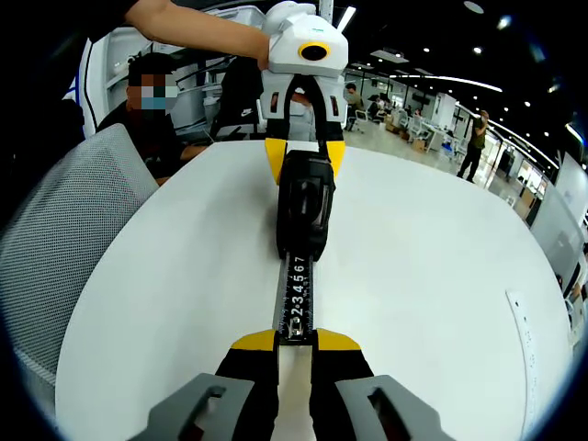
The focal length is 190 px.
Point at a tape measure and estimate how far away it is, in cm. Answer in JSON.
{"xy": [295, 330], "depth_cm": 11.9}
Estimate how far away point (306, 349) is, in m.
0.123
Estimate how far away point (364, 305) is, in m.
0.155
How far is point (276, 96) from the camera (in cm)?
16.1
